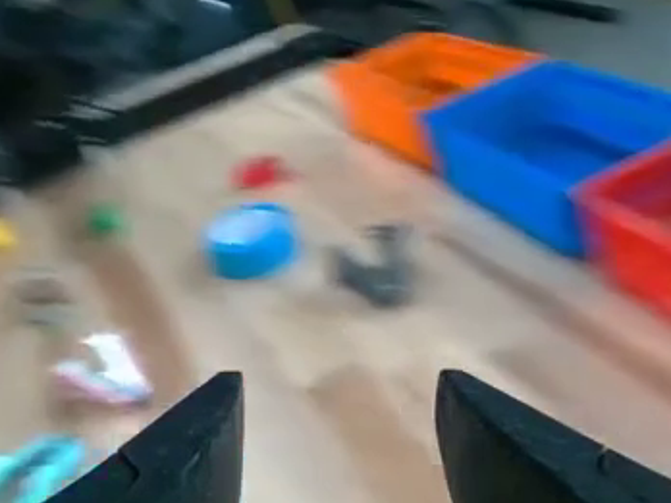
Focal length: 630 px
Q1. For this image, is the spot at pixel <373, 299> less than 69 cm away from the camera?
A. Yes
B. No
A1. A. Yes

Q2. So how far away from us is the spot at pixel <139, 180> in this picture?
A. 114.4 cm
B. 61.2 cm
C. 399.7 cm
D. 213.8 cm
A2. B. 61.2 cm

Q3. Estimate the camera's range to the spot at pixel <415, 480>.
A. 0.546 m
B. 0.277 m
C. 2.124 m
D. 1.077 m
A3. B. 0.277 m

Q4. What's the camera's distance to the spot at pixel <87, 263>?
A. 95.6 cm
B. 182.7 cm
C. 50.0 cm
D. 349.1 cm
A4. C. 50.0 cm

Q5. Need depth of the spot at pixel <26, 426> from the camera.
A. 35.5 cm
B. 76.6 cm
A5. A. 35.5 cm

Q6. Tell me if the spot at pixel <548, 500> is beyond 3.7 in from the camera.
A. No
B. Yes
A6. A. No

